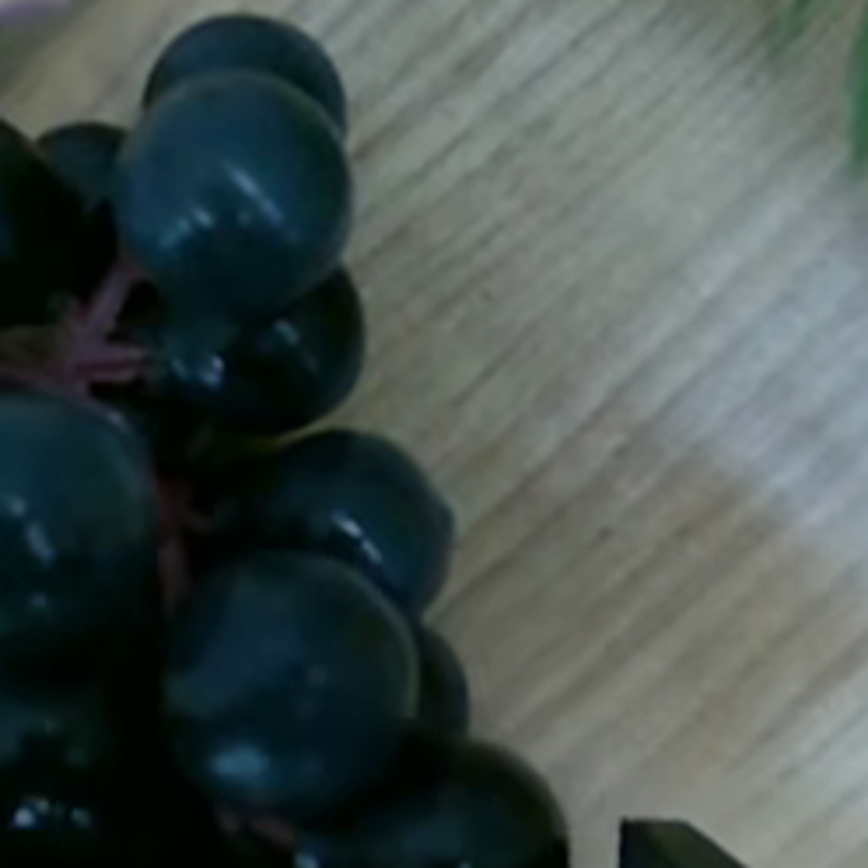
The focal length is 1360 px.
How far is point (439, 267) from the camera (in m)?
0.155
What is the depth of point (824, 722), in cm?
15.7
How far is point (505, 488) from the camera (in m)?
0.158
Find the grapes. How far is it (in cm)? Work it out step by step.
Location: (176, 708)
Edges: (162, 700), (426, 665)
Apparent size = √((426 − 162)² + (700 − 665)²) = 266 px
Physical size ≈ 2.1 cm
Depth = focal length × physical size ÷ apparent size = 1360 × 2.1 ÷ 266 = 10.7 cm
